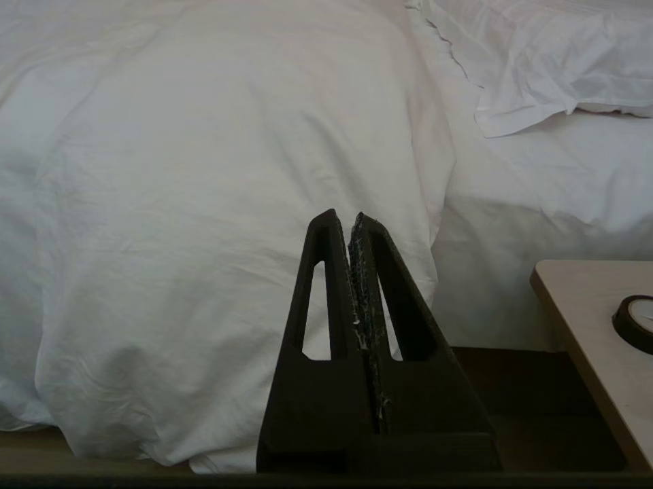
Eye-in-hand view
**Question:** In three-dimensional space, how far apart are point (348,134) and the nightstand located at (642,401)? Answer in a sentence.
**Answer:** The actual distance between point (348,134) and the nightstand located at (642,401) is close to 31.8 cm.

**Question:** In three-dimensional space, how far apart are point (28,386) and point (219,60)? Answer in a sentence.
**Answer:** The actual distance between point (28,386) and point (219,60) is close to 47.2 cm.

**Question:** In three-dimensional space, how far apart are point (578,207) and point (85,358)? Answer in a sentence.
**Answer:** The actual distance between point (578,207) and point (85,358) is close to 51.3 cm.

**Question:** In three-dimensional space, how far apart are point (369,117) and point (429,46)? Answer in a sentence.
**Answer:** The actual distance between point (369,117) and point (429,46) is close to 50.1 cm.

**Question:** Camera distance of the nightstand located at (642,401)? Answer in a sentence.
**Answer:** The nightstand located at (642,401) has a depth from the camera of 32.4 cm.

**Question:** What's the range from the camera to point (348,134)? Answer in a sentence.
**Answer:** Looking through the camera, point (348,134) is about 41.9 cm away.

**Question:** How far is point (429,46) from me, looking through this camera? Answer in a sentence.
**Answer:** The z-distance from the camera to point (429,46) is 83.3 cm.

